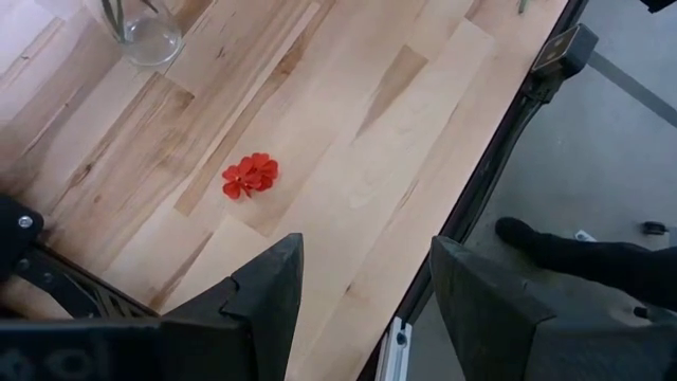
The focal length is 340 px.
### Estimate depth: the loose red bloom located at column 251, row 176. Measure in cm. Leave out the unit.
31.4

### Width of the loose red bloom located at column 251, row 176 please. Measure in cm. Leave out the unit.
3.5

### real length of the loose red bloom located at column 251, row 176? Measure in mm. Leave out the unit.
55

